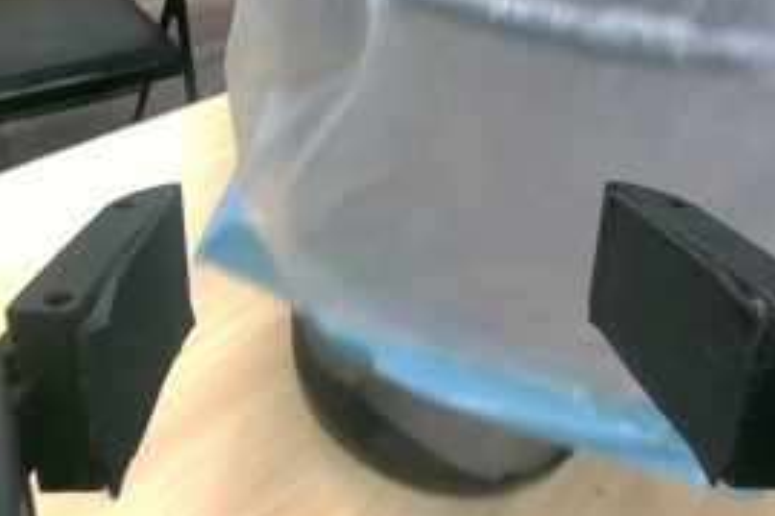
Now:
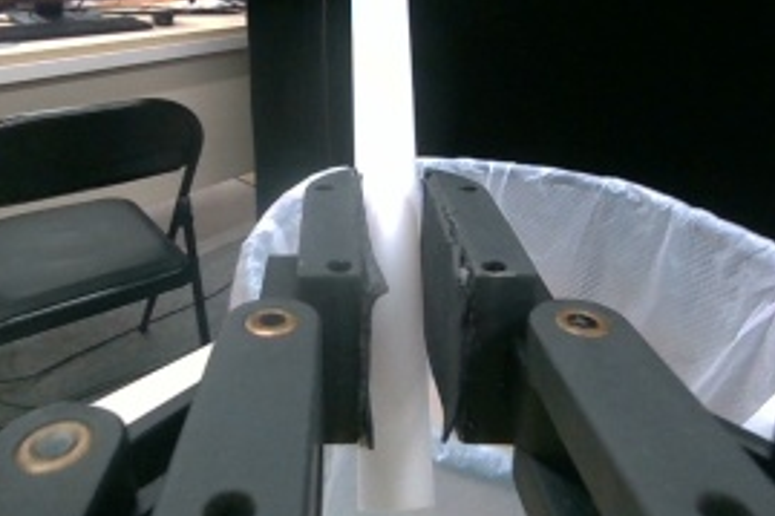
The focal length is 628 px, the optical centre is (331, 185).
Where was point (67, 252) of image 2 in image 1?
[55, 33]
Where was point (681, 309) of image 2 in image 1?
[728, 16]
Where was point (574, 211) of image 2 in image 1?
out of view
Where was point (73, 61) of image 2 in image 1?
out of view
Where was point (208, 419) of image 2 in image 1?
on the gripper
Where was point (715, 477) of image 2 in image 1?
on the gripper
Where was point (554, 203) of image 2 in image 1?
out of view
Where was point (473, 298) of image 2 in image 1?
on the gripper
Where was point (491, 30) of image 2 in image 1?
out of view
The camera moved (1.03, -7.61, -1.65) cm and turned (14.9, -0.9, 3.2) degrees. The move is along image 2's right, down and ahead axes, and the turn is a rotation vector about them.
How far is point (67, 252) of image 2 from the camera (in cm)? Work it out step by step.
In image 1: (55, 33)
Lens distortion: small
Corrected for the turn = (55, 33) rotated by (-14.9, 0.9, -3.2) degrees = (70, 214)
Shift in y = 214 - 252 = -38 px
Pixels from centre = 214 - 185 = 29 px
Depth = (focal length * move down - pixels from centre * move ahead) / shift = (628 * (-7.61) - 29 * (-1.65)) / (-38) = (-4779.08 - (-47.85)) / (-38) = -4731.23 / (-38) = 124.5 cm
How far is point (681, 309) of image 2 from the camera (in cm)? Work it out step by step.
In image 1: (728, 16)
Lens distortion: small
Corrected for the turn = (728, 16) rotated by (-14.9, 0.9, -3.2) degrees = (721, 161)
Shift in y = 161 - 309 = -148 px
Pixels from centre = 161 - 185 = -24 px
Depth = (focal length * move down - pixels from centre * move ahead) / shift = (628 * (-7.61) - (-24) * (-1.65)) / (-148) = (-4779.08 - 39.6) / (-148) = -4818.68 / (-148) = 32.6 cm
